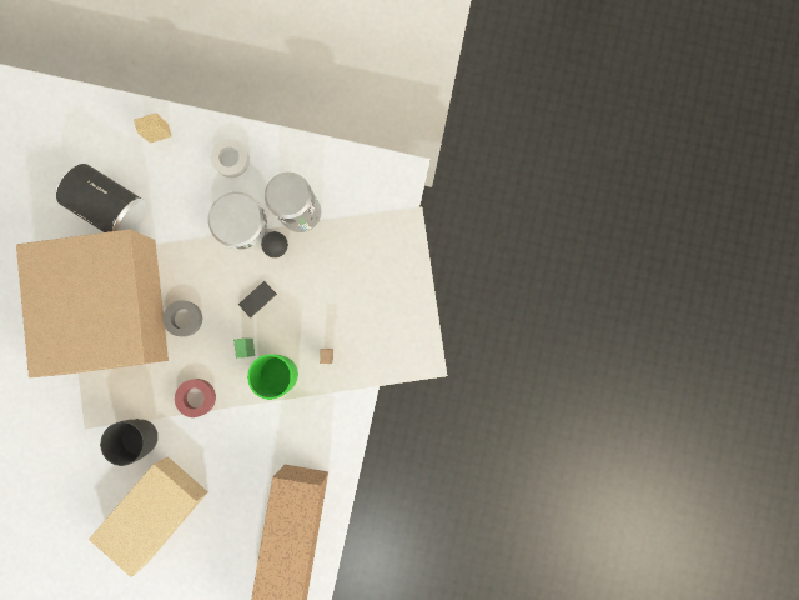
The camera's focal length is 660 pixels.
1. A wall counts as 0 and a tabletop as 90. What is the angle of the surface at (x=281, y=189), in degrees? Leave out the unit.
90
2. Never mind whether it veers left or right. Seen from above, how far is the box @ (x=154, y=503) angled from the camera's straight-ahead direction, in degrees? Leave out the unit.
40
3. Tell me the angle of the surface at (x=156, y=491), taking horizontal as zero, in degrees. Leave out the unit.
0
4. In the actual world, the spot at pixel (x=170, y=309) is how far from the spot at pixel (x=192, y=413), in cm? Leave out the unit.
16.1
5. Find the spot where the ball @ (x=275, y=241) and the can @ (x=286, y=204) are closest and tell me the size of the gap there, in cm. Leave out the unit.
1.2
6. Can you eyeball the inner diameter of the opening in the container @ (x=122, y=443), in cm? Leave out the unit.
6.0
